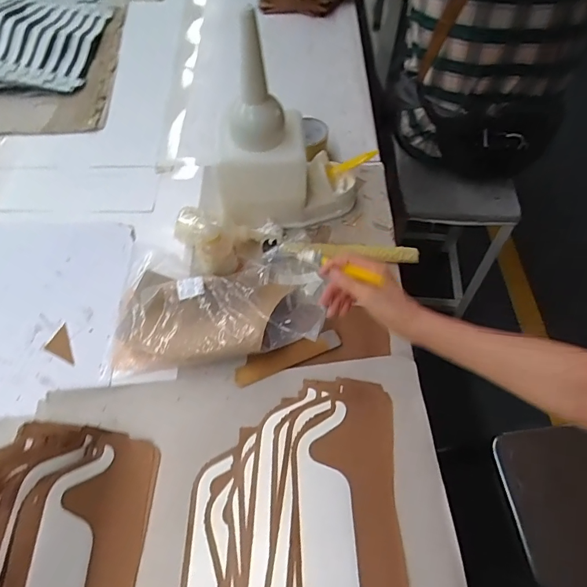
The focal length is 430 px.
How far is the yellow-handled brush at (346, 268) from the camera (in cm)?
56.6
